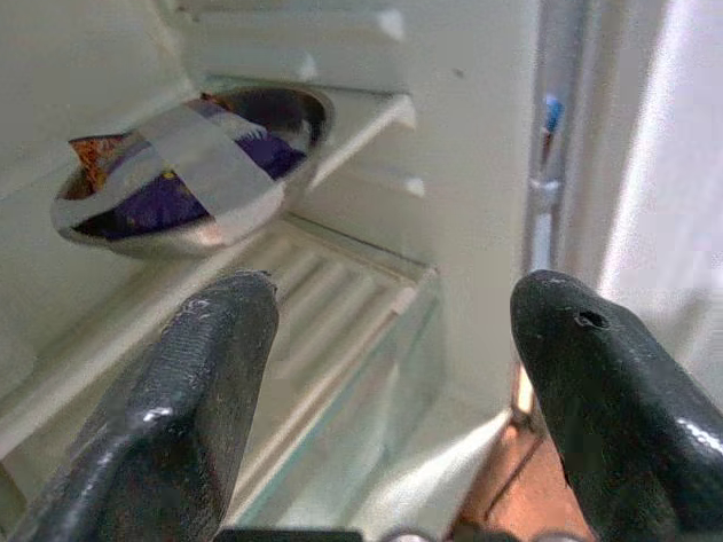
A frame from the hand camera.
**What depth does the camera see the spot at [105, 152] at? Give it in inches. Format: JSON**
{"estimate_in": 11.3}

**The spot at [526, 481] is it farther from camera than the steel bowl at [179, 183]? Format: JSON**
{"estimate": true}

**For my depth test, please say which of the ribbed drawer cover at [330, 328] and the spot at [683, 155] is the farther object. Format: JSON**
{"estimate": "ribbed drawer cover at [330, 328]"}

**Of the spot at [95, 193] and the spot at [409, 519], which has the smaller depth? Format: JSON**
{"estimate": "spot at [95, 193]"}

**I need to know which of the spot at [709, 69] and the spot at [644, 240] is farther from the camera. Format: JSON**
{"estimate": "spot at [644, 240]"}

